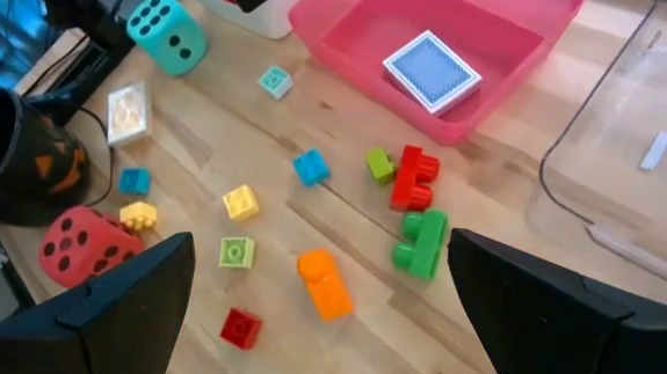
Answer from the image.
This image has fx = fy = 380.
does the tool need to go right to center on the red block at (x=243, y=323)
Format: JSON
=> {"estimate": false}
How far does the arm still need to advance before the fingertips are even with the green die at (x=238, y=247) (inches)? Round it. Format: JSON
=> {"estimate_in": 11}
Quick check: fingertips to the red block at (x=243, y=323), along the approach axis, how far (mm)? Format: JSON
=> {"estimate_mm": 218}
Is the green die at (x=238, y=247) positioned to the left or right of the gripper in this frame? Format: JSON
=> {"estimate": "left"}
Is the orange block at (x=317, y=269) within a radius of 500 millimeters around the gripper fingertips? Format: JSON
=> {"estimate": true}
